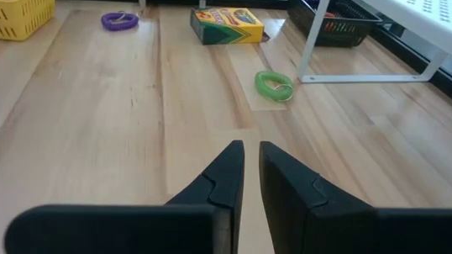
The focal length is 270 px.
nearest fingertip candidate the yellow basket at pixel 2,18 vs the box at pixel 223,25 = the box
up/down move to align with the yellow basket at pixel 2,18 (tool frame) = 3.9 cm up
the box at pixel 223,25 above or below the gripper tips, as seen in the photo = above
